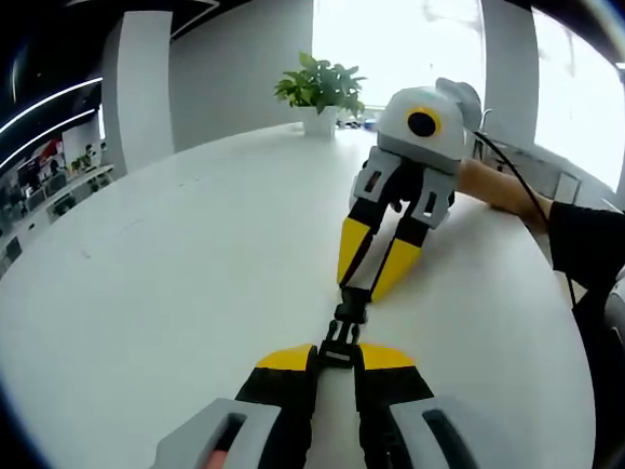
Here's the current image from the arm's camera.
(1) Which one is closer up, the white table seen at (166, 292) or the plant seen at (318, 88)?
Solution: the white table
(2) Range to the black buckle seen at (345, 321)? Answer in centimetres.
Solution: 13.6 cm
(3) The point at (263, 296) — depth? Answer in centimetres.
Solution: 16.3 cm
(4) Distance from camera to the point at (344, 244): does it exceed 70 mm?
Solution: yes
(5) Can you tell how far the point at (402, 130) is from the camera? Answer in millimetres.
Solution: 148 mm
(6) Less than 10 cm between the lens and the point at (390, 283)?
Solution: no
